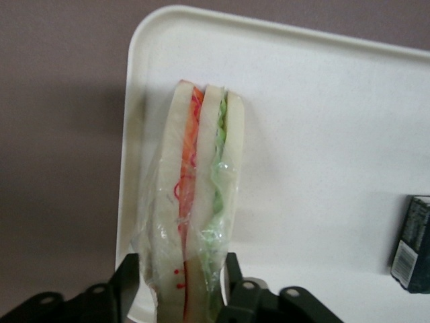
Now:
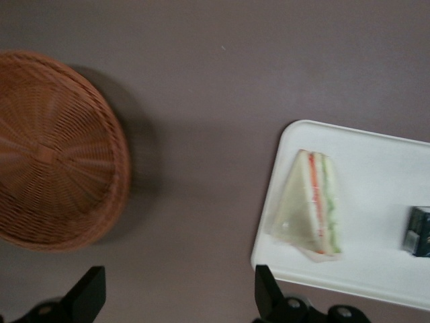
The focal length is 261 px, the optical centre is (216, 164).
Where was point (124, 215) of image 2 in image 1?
out of view
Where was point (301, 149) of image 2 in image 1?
[181, 79]
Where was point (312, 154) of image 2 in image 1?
[202, 90]
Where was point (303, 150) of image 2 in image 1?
[184, 82]
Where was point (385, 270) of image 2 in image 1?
[355, 311]
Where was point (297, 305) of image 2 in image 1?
on the gripper
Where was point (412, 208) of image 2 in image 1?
[407, 199]
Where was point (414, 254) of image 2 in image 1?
[409, 287]
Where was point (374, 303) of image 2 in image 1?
out of view
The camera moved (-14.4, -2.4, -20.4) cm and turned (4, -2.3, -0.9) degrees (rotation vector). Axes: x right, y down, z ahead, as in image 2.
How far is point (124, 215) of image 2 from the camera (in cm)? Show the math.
In image 1: out of view, so can't triangulate
Depth by eye ≈ 44.0 cm
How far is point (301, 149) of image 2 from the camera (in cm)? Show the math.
In image 1: (181, 79)
Lens distortion: small
Without the rotation = (181, 79) rotated by (-4, 2.3, 0.9) degrees = (193, 99)
Disparity in x = 193 - 301 = -108 px
Pixels from centre = 193 - 216 = -23 px
Depth = (focal length · move right - pixels from centre · move ahead) / disparity = (261 · (-14.4) - (-23) · (-20.4)) / (-108) = (-3758.4 - 469.2) / (-108) = -4227.6 / (-108) = 39.1 cm
